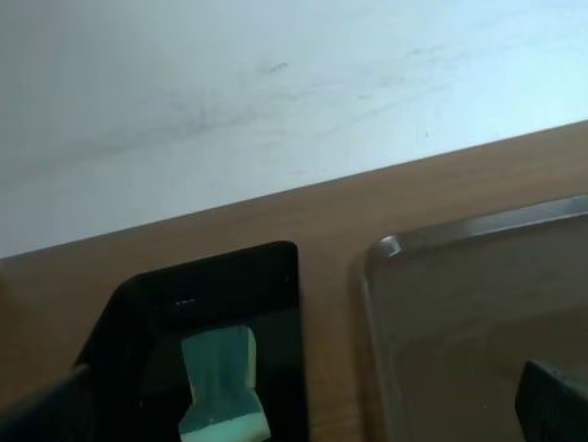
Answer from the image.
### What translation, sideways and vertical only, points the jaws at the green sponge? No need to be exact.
5 centimetres left, 15 centimetres down

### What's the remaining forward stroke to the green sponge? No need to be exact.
11 centimetres

